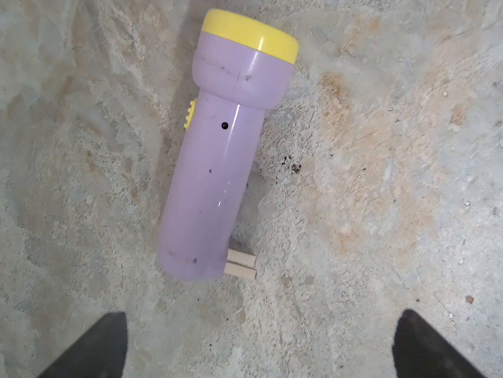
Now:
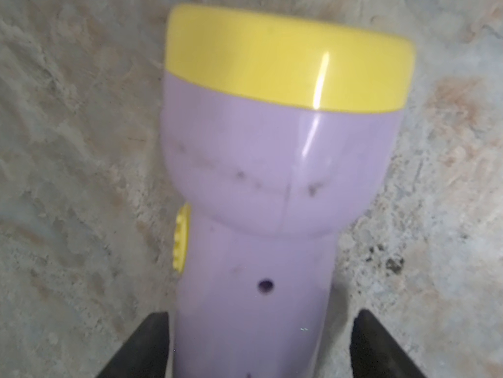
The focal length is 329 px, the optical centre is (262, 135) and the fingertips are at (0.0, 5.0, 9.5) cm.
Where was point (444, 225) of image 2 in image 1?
[322, 147]
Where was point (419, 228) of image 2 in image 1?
[310, 148]
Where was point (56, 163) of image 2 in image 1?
[122, 87]
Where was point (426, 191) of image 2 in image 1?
[315, 128]
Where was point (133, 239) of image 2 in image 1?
[156, 137]
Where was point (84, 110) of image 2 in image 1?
[146, 60]
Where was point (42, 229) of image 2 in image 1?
[103, 125]
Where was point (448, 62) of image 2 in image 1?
[329, 64]
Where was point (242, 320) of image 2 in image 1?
[211, 140]
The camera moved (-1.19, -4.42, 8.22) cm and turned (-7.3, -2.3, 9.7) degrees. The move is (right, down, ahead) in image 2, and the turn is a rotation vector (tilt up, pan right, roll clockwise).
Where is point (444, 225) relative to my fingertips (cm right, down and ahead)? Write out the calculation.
Same point in image 1: (322, 147)
Lens distortion: small
Corrected for the turn = (322, 147) rotated by (7.3, 2.3, -9.7) degrees = (334, 94)
Shift in y = 94 − 225 = -131 px
Pixels from centre = 94 − 135 = -41 px
Depth = (focal length × move down − pixels from centre × move ahead) / shift = (329 × (-4.42) − (-41) × 8.22) / (-131) = (-1454.18 − (-337.02)) / (-131) = -1117.16 / (-131) = 8.5 cm
Right of the camera = (x − centre x) × depth / focal length = (444 − 262) × 8.5 / 329 = 4.7 cm
Down from the camera = (y − centre y) × depth / focal length = (225 − 135) × 8.5 / 329 = 2.3 cm
From the fingertips = (right, down, depth) − fingertips = (4.7, 2.3, 8.5) − (0.0, 5.0, 9.5) = (4.7, -2.7, -1.0) cm
Would closing now pinch that exact spot? no
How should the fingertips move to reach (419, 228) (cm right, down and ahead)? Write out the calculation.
Same point in image 1: (310, 148)
Lens distortion: small
Corrected for the turn = (310, 148) rotated by (7.3, 2.3, -9.7) degrees = (322, 97)
Shift in y = 97 − 228 = -131 px
Pixels from centre = 97 − 135 = -38 px
Depth = (focal length × move down − pixels from centre × move ahead) / shift = (329 × (-4.42) − (-38) × 8.22) / (-131) = (-1454.18 − (-312.36)) / (-131) = -1141.82 / (-131) = 8.7 cm
Right of the camera ≈ 4.2 cm
Down from the camera ≈ 2.3 cm
From the fingertips = (right, down, depth) − fingertips = (4.2, 2.3, 8.7) − (0.0, 5.0, 9.5) = (4.2, -2.7, -0.8) cm
Would closing now pinch that exact spot? no
